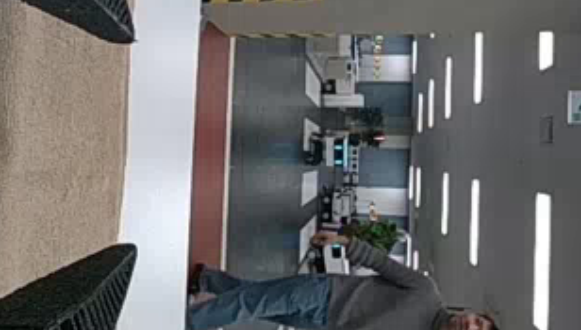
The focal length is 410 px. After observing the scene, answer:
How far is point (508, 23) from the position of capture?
2470mm

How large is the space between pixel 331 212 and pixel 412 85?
3.352m

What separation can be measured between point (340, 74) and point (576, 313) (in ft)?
19.848

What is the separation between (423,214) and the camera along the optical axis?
29.179 feet

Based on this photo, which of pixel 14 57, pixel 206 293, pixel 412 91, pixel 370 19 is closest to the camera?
pixel 14 57

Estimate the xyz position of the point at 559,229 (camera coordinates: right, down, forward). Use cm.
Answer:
(228.7, 54.5, 346.2)

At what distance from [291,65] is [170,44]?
16.943 ft

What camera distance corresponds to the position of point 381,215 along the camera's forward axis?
9168mm

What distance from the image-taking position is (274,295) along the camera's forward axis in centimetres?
242.2

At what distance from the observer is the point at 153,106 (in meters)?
0.514

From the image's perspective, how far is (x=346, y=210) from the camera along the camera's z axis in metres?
9.259

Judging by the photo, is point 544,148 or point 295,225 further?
point 295,225

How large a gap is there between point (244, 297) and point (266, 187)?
7.028 ft

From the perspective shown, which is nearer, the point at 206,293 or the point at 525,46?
the point at 206,293

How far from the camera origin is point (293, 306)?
238.0 centimetres

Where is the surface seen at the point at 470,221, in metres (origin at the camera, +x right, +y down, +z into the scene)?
(2.882, 0.901, 6.552)

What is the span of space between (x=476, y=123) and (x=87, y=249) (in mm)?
6678

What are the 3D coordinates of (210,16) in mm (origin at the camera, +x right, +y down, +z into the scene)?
(-513, -955, 2574)

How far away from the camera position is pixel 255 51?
3.861m

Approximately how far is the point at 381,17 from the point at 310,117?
495.2 cm

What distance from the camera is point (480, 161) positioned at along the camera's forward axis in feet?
19.708

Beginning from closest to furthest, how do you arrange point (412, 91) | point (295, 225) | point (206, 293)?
1. point (206, 293)
2. point (295, 225)
3. point (412, 91)

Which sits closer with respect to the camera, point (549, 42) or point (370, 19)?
point (370, 19)
